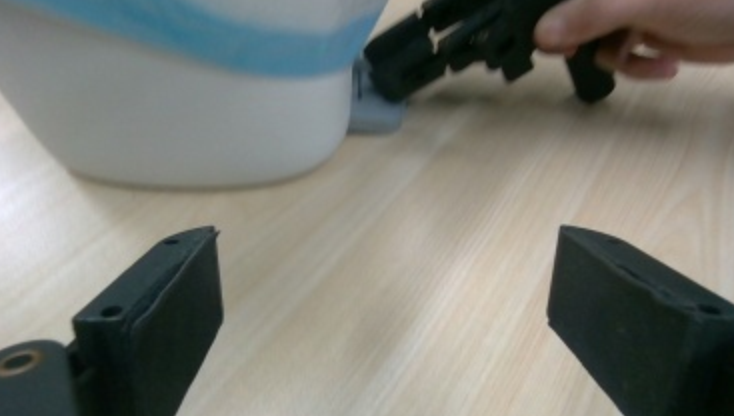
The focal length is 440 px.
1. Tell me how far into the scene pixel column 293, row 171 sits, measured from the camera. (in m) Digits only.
0.232
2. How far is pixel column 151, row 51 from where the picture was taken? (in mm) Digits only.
165
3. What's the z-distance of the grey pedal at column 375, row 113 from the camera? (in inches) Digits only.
10.3
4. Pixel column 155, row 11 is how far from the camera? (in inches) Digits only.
5.8
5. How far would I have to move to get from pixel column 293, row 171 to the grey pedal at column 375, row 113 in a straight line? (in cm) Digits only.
6.5
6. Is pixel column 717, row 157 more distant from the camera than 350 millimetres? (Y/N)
N
